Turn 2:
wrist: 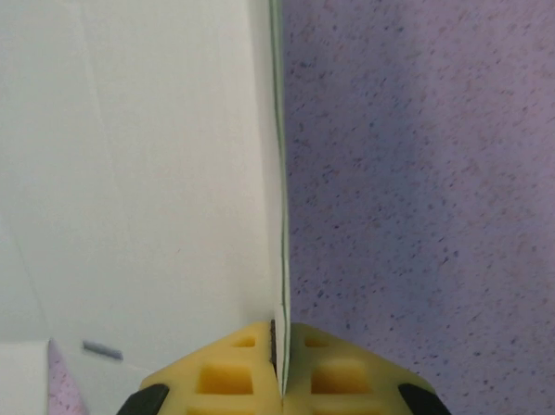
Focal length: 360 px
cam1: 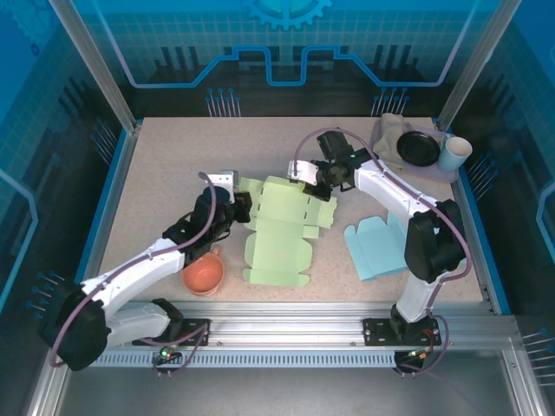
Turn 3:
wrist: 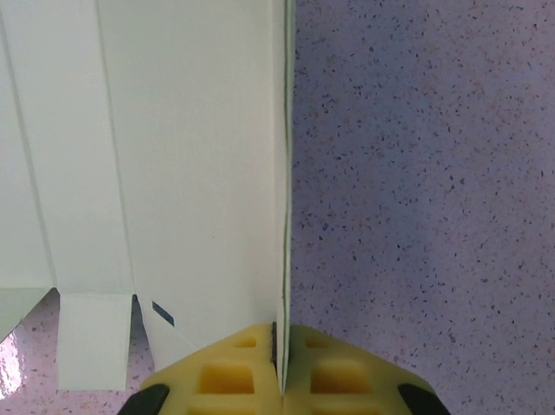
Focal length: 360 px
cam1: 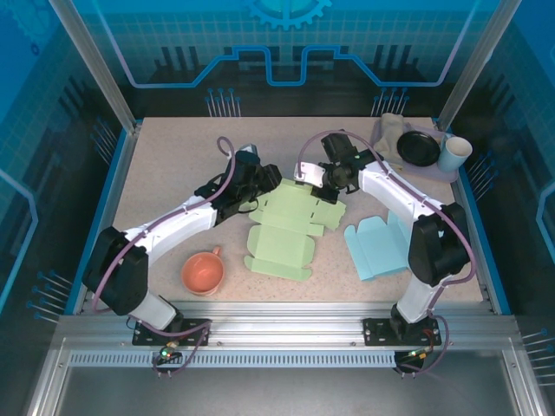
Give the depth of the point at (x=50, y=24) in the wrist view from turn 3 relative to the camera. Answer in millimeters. 154 mm
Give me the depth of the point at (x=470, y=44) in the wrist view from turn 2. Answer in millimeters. 282 mm
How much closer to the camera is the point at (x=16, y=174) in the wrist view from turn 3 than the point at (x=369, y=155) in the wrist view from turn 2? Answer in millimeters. 84 mm
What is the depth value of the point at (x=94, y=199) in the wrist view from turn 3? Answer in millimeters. 172 mm
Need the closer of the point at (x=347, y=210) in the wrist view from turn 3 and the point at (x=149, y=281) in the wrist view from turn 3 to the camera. the point at (x=149, y=281) in the wrist view from turn 3
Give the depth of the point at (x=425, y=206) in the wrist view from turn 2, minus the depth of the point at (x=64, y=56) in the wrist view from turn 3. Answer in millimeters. 100 mm
